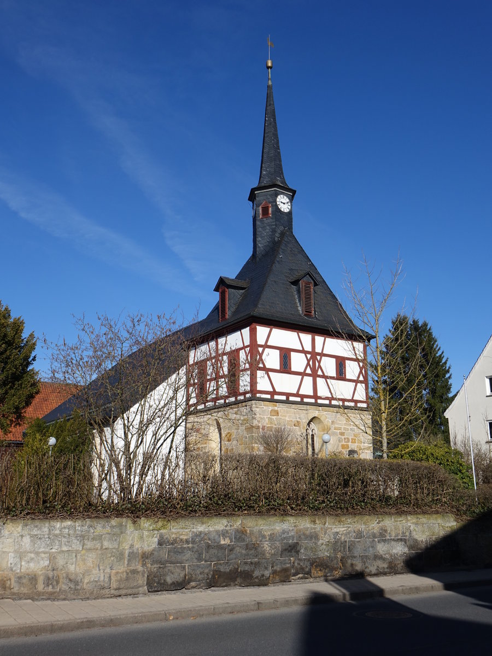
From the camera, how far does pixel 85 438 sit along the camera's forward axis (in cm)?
2056

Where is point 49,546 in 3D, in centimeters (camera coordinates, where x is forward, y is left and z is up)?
(895, 291, -323)

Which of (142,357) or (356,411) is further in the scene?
(356,411)

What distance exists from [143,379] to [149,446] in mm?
3323

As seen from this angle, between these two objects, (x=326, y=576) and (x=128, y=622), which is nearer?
(x=128, y=622)

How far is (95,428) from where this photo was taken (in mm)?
16078

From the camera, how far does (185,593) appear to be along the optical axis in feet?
31.9

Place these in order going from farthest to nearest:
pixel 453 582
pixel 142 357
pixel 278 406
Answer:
pixel 278 406, pixel 142 357, pixel 453 582

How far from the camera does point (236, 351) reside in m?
24.9

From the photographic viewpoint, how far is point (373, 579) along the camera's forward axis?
11.5 meters

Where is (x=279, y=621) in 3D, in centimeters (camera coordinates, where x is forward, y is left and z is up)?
(820, -45, -397)

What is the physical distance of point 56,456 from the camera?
10.0 metres

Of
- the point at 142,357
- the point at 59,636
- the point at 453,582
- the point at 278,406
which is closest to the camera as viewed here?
the point at 59,636

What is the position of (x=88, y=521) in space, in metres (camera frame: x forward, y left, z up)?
(9.33, 2.43, -2.98)

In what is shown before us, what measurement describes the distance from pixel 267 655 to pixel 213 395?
1915 cm

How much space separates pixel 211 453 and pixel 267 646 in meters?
5.16

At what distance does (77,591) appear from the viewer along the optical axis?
9023 millimetres

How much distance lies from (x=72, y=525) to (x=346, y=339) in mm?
17856

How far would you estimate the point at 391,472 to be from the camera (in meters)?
13.1

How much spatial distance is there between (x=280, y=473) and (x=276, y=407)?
11.8 metres

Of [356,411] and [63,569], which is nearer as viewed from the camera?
[63,569]

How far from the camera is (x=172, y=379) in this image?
21.4 meters

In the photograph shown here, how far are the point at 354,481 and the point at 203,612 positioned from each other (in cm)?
490
